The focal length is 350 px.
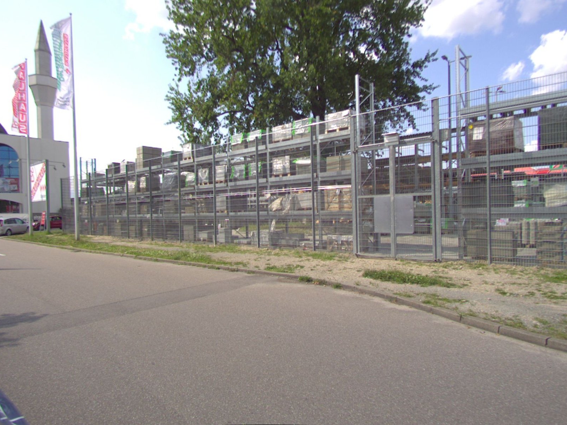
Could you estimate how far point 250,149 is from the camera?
45.6 ft

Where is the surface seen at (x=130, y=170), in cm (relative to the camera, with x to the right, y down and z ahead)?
(-914, -246, 2077)

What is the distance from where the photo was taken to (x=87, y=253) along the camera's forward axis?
1402 cm

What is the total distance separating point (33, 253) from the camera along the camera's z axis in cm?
1414

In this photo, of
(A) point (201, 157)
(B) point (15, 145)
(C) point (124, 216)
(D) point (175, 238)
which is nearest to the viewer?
(A) point (201, 157)

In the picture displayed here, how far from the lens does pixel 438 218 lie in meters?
9.17

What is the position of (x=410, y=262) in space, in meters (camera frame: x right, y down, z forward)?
(3.26, 1.24, 9.23)

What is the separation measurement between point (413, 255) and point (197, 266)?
234 inches

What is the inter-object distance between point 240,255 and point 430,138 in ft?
20.9

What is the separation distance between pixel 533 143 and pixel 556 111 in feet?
2.68

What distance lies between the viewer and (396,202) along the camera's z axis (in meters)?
9.85

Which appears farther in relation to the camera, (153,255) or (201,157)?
(201,157)

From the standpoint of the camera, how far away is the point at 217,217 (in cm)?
1456

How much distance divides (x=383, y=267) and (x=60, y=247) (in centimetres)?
1612

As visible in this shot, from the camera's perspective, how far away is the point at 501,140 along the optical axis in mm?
8787

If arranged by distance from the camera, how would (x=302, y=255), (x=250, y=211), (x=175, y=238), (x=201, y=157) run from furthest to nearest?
(x=175, y=238) → (x=201, y=157) → (x=250, y=211) → (x=302, y=255)

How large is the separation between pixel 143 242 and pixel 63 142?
41.3 metres

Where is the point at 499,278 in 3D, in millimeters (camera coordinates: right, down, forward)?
(4182, 1237, 7035)

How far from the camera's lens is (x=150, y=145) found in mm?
19763

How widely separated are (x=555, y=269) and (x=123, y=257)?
12.4m

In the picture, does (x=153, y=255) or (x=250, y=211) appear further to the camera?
(x=250, y=211)

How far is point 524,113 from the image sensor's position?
940 cm

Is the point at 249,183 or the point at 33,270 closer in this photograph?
the point at 33,270
